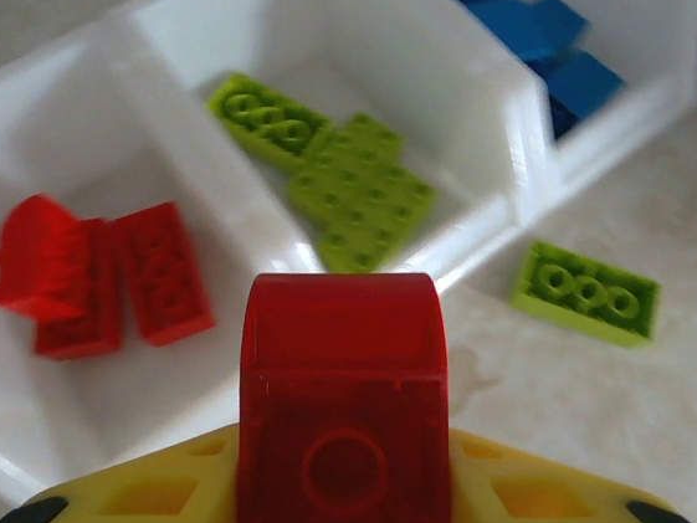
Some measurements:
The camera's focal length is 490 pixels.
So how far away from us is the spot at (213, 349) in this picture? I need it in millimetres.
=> 237 millimetres
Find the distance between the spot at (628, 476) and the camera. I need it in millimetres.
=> 224 millimetres
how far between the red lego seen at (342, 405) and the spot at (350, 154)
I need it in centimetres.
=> 19.5 centimetres
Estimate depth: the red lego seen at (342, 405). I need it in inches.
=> 3.0 inches
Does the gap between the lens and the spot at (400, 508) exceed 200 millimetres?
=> no
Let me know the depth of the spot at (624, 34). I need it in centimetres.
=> 26.9 centimetres
